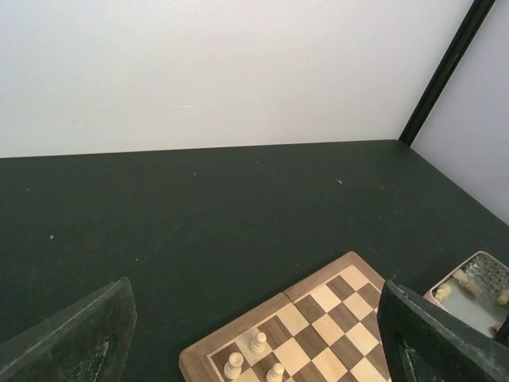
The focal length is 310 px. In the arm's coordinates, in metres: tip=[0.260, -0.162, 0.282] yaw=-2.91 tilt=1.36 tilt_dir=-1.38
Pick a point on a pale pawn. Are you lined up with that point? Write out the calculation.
Pale pawn: pixel (258, 342)
Going straight down, the gripper lands: below the image
Gap right in the image: about 0.049 m
Gap up in the image: about 0.107 m
Image right, in the arm's axes = (cos(yaw), sin(yaw)) = (cos(-2.91), sin(-2.91)) = (-0.973, -0.230)
Image up, in the arm's axes = (-sin(yaw), cos(yaw)) = (0.230, -0.973)
Move = gap right * image right + gap up * image up = 0.049 * (-0.973, -0.230) + 0.107 * (0.230, -0.973) = (-0.023, -0.115) m
Target = tip + move = (0.260, -0.162) + (-0.023, -0.115) = (0.237, -0.277) m
Distance to move = sqrt((-0.023)^2 + (-0.115)^2) = 0.117 m
Lined up (within 0.02 m)? 0.117 >= 0.02, so no
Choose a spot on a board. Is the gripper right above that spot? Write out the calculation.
Board: pixel (319, 325)
Going straight down, the gripper lands: below the image
Gap right in the image: about 0.124 m
Gap up in the image: about 0.140 m
Image right, in the arm's axes = (cos(yaw), sin(yaw)) = (cos(-2.91), sin(-2.91)) = (-0.973, -0.230)
Image up, in the arm's axes = (-sin(yaw), cos(yaw)) = (0.230, -0.973)
Move = gap right * image right + gap up * image up = 0.124 * (-0.973, -0.230) + 0.140 * (0.230, -0.973) = (-0.088, -0.165) m
Target = tip + move = (0.260, -0.162) + (-0.088, -0.165) = (0.172, -0.327) m
Distance to move = sqrt((-0.088)^2 + (-0.165)^2) = 0.187 m
Lined up (within 0.02 m)? 0.187 >= 0.02, so no
